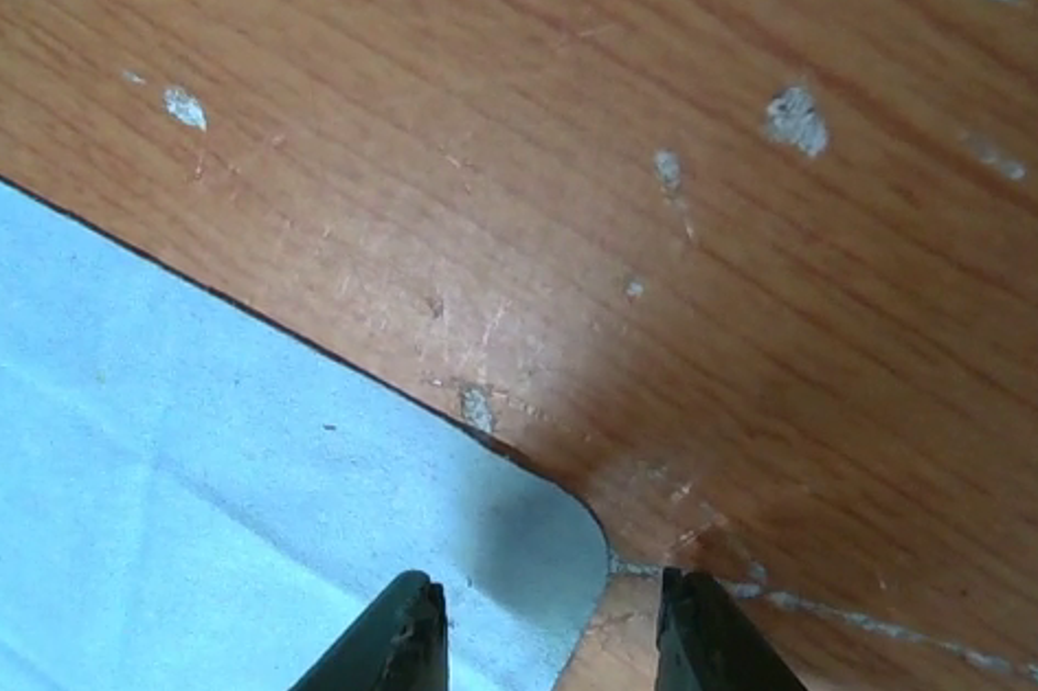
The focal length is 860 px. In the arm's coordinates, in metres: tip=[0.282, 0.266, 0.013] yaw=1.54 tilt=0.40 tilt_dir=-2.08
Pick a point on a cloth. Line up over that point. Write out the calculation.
Cloth: at (172, 516)
Spot straight below the gripper: (570, 582)
Offset right in the image ~ -0.060 m
Offset up in the image ~ -0.003 m
Image right, in the arm's axes = (cos(yaw), sin(yaw)) = (cos(1.54), sin(1.54)) = (0.031, 1.000)
Image up, in the arm's axes = (-sin(yaw), cos(yaw)) = (-1.000, 0.031)
Move = offset right * image right + offset up * image up = -0.060 * (0.031, 1.000) + (-0.003) * (-1.000, 0.031) = (0.001, -0.060) m
Goal = tip + move = (0.282, 0.266) + (0.001, -0.060) = (0.283, 0.206) m
Distance to move = sqrt(0.001**2 + (-0.060)**2) = 0.060 m
Lined up to begin with (within 0.02 m)? 0.060 >= 0.02, so no
